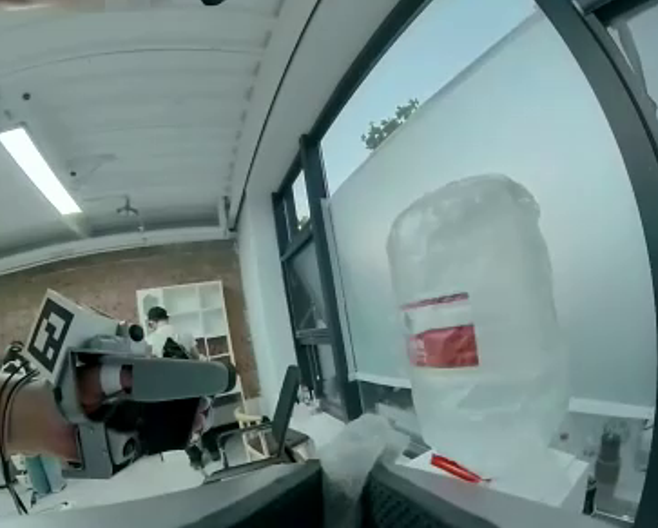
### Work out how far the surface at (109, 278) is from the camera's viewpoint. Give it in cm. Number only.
303.2

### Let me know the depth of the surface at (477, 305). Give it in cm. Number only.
31.9

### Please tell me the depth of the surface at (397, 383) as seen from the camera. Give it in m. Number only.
1.395

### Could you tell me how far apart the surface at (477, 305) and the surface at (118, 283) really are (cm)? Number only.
397.0

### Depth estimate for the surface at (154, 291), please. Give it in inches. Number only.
120.1

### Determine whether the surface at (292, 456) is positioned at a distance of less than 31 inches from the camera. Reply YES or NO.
NO

